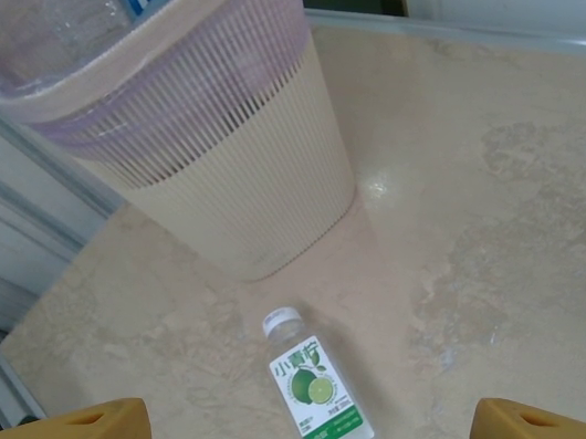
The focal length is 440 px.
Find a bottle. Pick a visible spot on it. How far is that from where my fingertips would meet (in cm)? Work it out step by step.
Where the fingertips would meet: at (310, 418), depth ≈ 9.4 cm
Bottle: at (335, 429), depth ≈ 36.1 cm
Forward = object depth - fingertip depth = 36.1 - 9.4 = 26.7 cm
Right of the fingertips ≈ 2.3 cm
Down from the fingertips ≈ 10.5 cm
Total distance = √(forward² + right² + down²) = √(26.7² + 2.3² + 10.5²) = 28.8 cm
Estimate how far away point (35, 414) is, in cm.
53.5
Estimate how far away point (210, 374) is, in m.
0.48
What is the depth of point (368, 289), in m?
0.46
